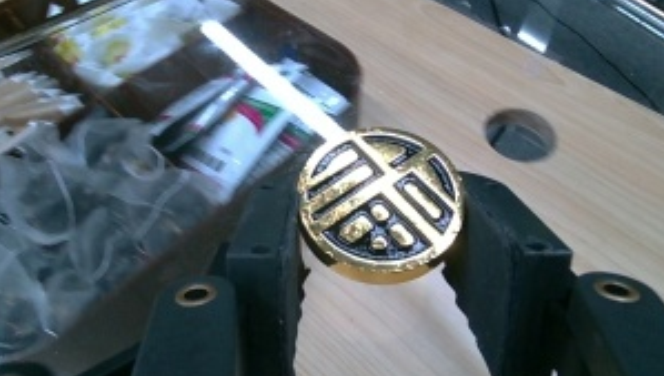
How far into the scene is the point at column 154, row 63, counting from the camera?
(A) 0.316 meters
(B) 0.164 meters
(A) 0.316 meters
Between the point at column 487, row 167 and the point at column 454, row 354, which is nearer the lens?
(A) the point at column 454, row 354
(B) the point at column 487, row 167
(A) the point at column 454, row 354
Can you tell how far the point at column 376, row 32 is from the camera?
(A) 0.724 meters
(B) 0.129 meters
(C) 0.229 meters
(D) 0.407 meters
(D) 0.407 meters
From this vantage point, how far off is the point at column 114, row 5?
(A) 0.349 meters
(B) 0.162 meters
(A) 0.349 meters
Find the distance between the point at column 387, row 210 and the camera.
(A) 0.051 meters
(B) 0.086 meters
(B) 0.086 meters
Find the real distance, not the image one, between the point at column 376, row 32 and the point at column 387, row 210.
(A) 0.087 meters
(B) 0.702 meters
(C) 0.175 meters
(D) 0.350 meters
(D) 0.350 meters
